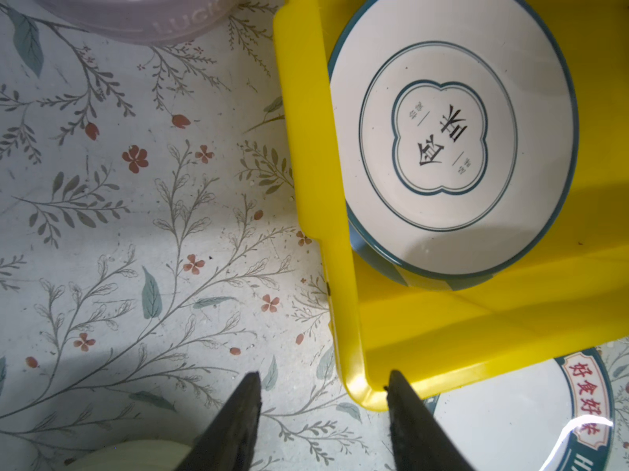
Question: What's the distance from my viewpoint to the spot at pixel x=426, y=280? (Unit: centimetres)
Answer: around 18.4 centimetres

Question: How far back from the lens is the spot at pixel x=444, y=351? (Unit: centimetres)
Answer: around 13.4 centimetres

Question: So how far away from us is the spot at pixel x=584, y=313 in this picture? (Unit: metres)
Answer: around 0.148 metres

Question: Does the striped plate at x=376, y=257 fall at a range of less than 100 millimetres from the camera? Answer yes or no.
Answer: no

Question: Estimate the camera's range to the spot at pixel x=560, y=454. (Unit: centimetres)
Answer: around 24.1 centimetres

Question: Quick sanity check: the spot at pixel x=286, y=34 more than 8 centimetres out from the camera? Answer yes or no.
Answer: yes

